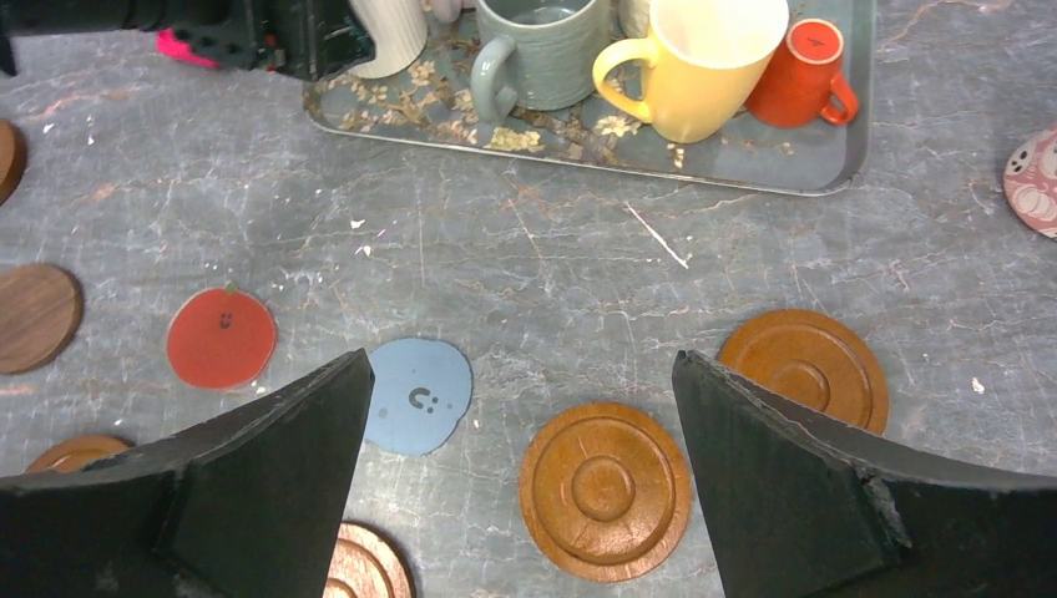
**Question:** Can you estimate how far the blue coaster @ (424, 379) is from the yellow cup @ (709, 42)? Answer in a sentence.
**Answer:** The Euclidean distance from the yellow cup @ (709, 42) to the blue coaster @ (424, 379) measures 29.2 cm.

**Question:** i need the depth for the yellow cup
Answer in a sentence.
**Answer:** From where the picture was taken, the yellow cup is about 33.9 cm away.

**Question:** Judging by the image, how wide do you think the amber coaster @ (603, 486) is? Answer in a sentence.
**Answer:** In reality, the amber coaster @ (603, 486) is 10.8 cm wide.

